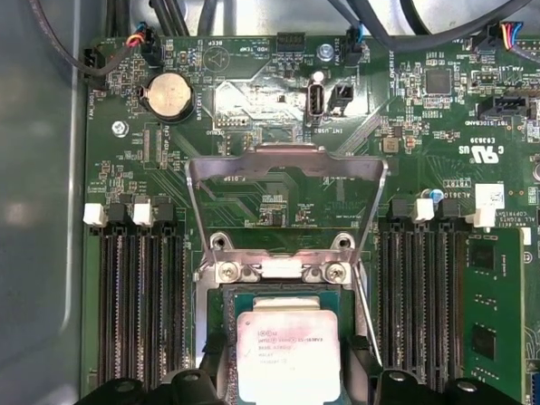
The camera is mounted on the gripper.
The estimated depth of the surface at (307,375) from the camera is 15 cm.
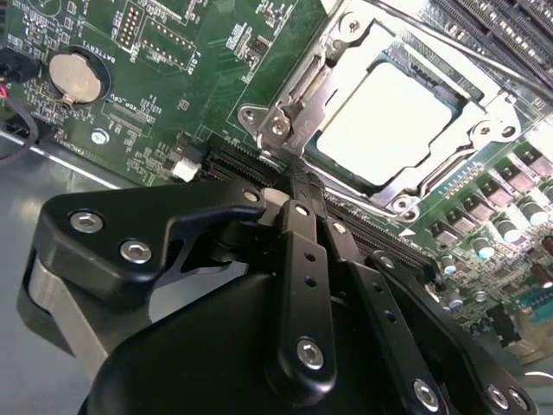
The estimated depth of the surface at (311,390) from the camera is 6 cm.
